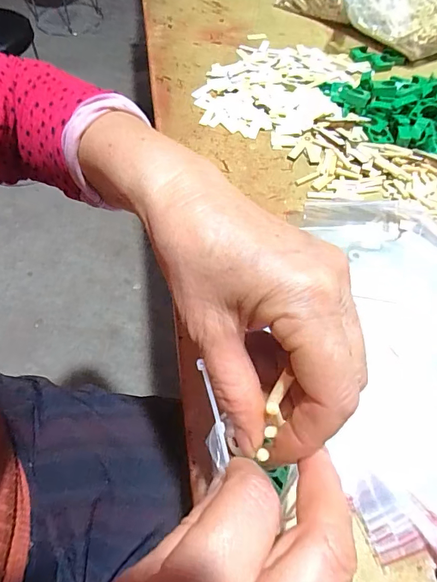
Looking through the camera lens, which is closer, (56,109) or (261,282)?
(261,282)

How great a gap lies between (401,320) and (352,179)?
0.167 meters

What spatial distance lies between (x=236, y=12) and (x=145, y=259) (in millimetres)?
727

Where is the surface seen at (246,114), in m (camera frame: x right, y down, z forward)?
(0.032, -0.213, 0.465)

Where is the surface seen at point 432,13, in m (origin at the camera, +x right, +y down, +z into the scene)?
(0.296, -0.387, 0.544)

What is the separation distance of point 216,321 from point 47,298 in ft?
3.417

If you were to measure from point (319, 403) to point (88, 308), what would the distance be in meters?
1.024

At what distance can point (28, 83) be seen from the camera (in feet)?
0.878

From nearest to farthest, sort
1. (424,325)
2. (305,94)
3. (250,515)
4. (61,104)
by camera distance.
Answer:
1. (250,515)
2. (61,104)
3. (424,325)
4. (305,94)

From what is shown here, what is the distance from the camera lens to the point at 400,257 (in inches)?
14.48

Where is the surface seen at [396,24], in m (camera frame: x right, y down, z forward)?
(0.232, -0.351, 0.510)

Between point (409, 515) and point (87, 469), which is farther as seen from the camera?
point (87, 469)

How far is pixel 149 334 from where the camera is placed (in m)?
1.084

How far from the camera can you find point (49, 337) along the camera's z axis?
106.3 cm

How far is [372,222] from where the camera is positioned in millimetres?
387

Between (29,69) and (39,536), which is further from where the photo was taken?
(39,536)

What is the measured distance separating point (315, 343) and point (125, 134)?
14.8 centimetres

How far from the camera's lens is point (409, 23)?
0.518 m

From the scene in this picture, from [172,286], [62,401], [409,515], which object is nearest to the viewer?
[172,286]

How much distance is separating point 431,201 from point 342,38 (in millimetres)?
330

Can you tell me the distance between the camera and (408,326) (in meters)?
0.330

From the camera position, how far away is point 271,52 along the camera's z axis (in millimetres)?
539

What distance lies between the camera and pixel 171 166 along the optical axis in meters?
0.191
